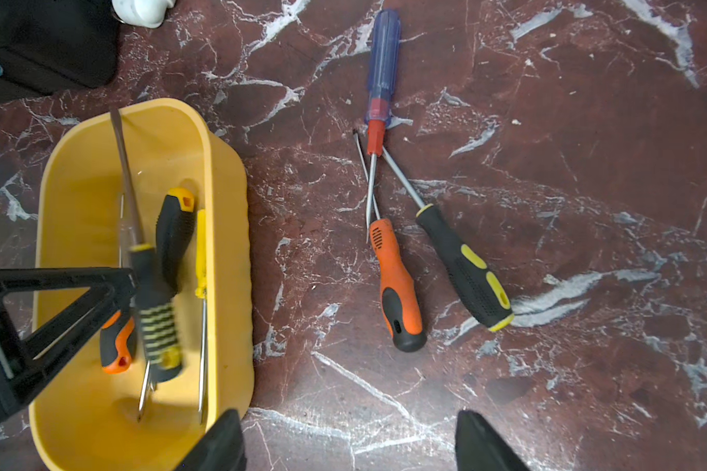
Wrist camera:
<question>From the wrist camera view, how far is the yellow tray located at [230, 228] from the fingertips?
A: 0.381 m B: 0.184 m</question>
<answer>B</answer>
<question>Tell me how much farther the gripper must advance to line up with the orange-handled screwdriver located at [399, 292].
A: 0.075 m B: 0.122 m</question>
<answer>B</answer>
<question>how far up or down should you move the gripper, in its own frame, to line up on the blue-handled screwdriver located at [384, 63]?
A: down: 0.078 m B: up: 0.078 m</question>
<answer>B</answer>
<question>What's the approach distance from the fingertips to the black-and-yellow screwdriver located at [465, 271]?
A: 0.067 m B: 0.121 m</question>
<answer>B</answer>
<question>How far must the end effector move forward until its tips are level with the blue-handled screwdriver located at [384, 63]?
A: 0.217 m B: 0.424 m</question>
<answer>A</answer>
<question>Quick one: is the black-and-yellow screwdriver located at [465, 271] leftward of the tool tip?
A: Yes B: No</question>
<answer>B</answer>
<question>What left-right shift would put the TCP in line with the orange-handled screwdriver located at [399, 292]?
A: left: 0.033 m B: right: 0.033 m</question>
<answer>B</answer>
<question>The blue-handled screwdriver located at [384, 63]: left or right of the hand?
A: left B: right</question>
<answer>B</answer>
